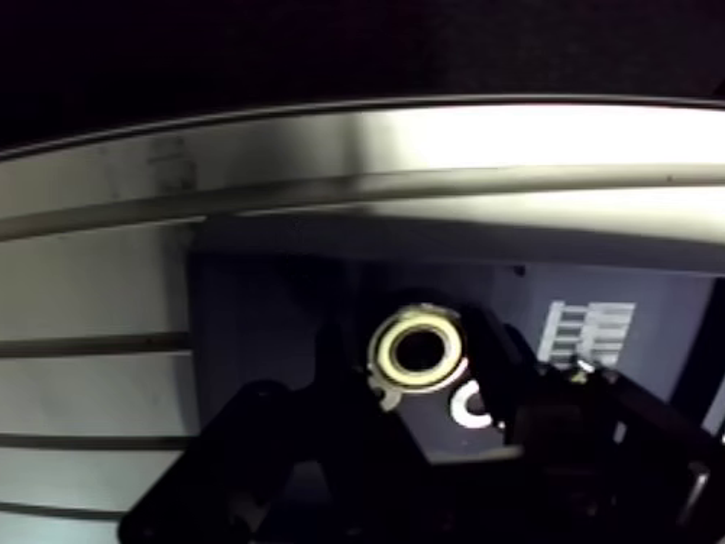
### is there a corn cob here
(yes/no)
No

### How far from the camera would you say the bearing is?
About 180 mm

### Point to the dark tray, then give the depth in millimeters.
x=272, y=290, 176 mm

